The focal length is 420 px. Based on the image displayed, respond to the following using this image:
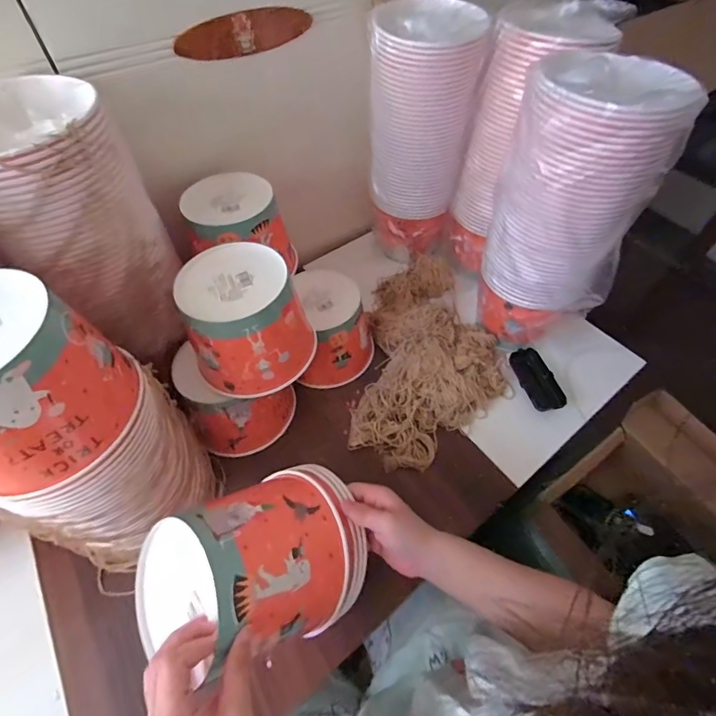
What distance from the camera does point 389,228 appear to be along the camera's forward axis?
79.1 cm

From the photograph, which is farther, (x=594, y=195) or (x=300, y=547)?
(x=594, y=195)

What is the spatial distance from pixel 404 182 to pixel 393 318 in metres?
0.238

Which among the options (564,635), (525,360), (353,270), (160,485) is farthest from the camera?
(353,270)

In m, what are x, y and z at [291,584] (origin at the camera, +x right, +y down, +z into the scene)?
(-0.057, 0.194, 0.394)

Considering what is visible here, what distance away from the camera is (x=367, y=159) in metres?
0.762

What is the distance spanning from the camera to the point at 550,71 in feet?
1.377

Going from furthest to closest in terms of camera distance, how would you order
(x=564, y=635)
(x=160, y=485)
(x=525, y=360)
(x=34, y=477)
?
(x=525, y=360), (x=160, y=485), (x=564, y=635), (x=34, y=477)

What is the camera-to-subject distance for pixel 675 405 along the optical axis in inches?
33.41

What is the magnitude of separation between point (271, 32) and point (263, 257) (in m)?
0.310

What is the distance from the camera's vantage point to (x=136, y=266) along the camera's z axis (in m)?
0.487

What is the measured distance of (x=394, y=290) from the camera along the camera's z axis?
0.762 m

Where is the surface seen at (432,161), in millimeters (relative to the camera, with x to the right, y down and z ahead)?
(124, -331, 661)

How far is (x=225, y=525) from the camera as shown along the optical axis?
389 millimetres

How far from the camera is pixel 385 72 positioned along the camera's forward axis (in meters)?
0.555

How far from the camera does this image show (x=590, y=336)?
77.4 centimetres

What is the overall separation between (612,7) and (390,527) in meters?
0.710

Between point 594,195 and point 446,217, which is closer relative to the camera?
point 594,195

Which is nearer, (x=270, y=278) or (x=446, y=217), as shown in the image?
(x=270, y=278)

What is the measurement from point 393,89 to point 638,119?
0.335m

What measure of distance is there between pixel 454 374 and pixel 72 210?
52.7 cm

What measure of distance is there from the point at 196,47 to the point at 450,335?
552 millimetres

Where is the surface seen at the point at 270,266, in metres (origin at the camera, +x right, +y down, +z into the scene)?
(-0.105, -0.113, 0.497)
